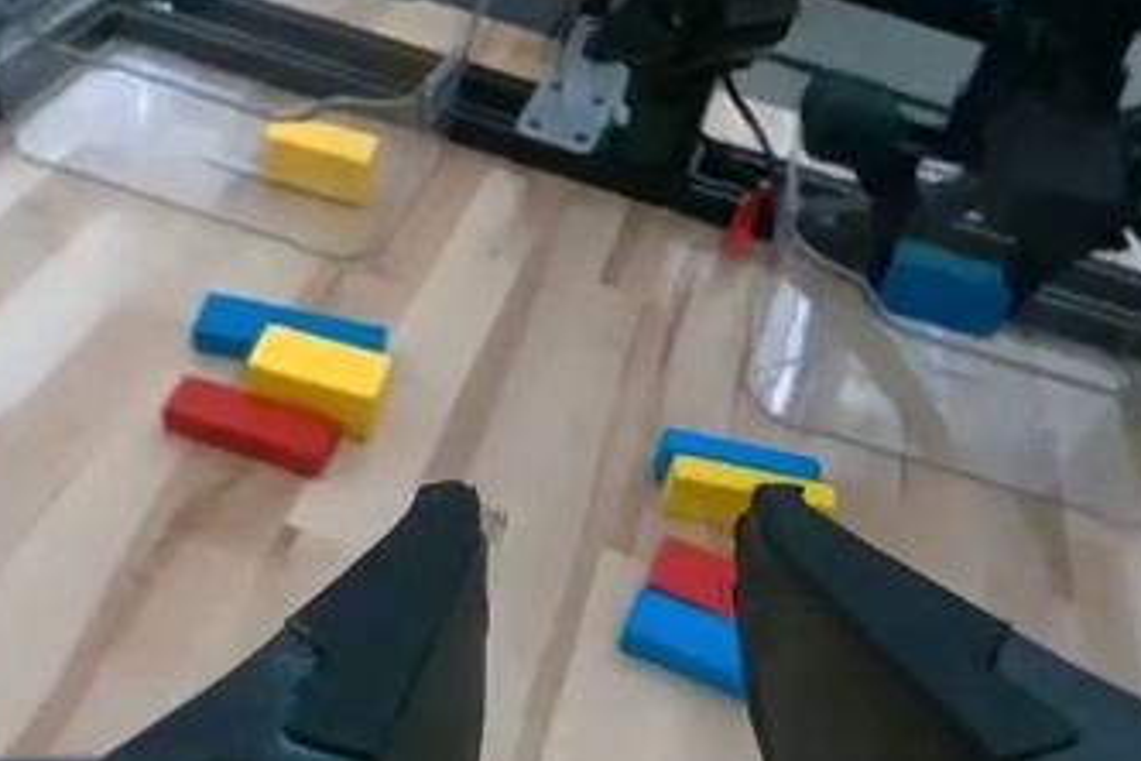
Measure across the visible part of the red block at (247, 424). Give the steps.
True span ≈ 7.6 cm
Endpoints: (168, 398), (331, 452)
Apparent span = √((331 - 168)² + (452 - 398)²) = 172 px
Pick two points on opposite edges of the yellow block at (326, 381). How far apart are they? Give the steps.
True span ≈ 6.2 cm
Endpoints: (252, 357), (382, 400)
Apparent span = √((382 - 252)² + (400 - 357)²) = 137 px
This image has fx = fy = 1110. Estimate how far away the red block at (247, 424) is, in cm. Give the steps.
Distance = focal length × true span / apparent span = 1110 × 7.6 / 172 = 49.0 cm
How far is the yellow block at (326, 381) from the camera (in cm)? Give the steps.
Distance = focal length × true span / apparent span = 1110 × 6.2 / 137 = 50.2 cm
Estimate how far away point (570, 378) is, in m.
0.57
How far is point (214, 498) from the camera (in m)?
0.47
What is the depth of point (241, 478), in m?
0.48
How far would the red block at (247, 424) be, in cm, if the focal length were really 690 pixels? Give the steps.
Distance = focal length × true span / apparent span = 690 × 7.6 / 172 = 30.5 cm
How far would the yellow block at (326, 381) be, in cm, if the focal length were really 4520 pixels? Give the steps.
Distance = focal length × true span / apparent span = 4520 × 6.2 / 137 = 204.6 cm
